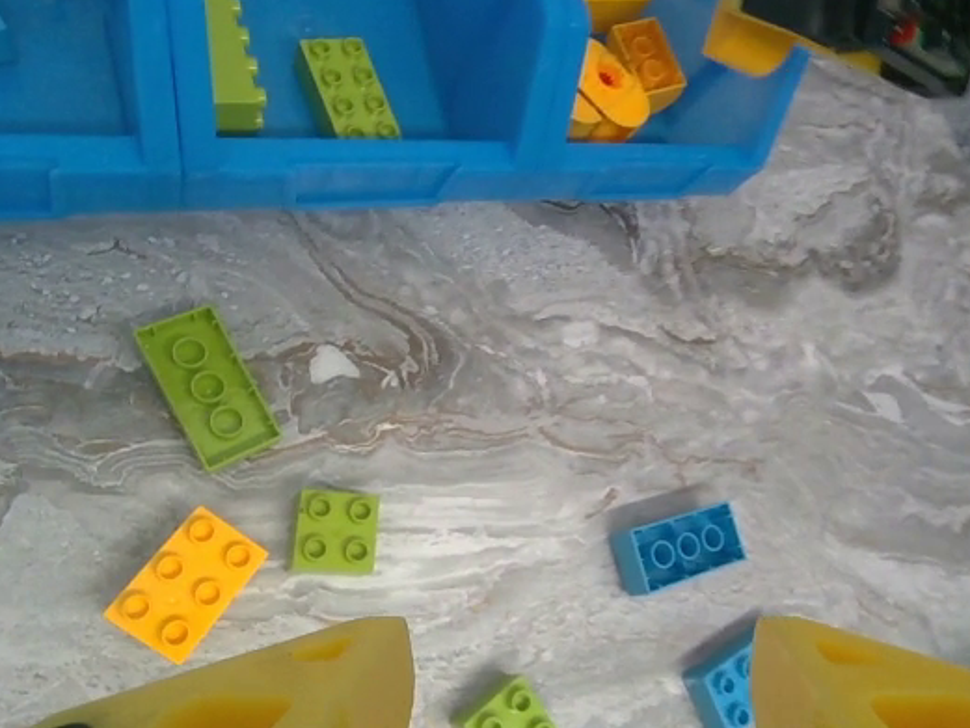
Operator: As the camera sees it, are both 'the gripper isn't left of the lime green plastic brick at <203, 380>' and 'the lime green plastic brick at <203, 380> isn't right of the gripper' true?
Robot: yes
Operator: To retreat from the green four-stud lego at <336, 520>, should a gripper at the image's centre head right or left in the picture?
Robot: right
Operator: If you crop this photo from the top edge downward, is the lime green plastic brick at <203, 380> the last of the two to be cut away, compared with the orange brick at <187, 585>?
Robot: no
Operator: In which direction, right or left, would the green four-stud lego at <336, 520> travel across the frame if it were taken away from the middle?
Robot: left
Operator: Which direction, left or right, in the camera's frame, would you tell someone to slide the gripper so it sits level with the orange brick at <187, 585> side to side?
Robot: left
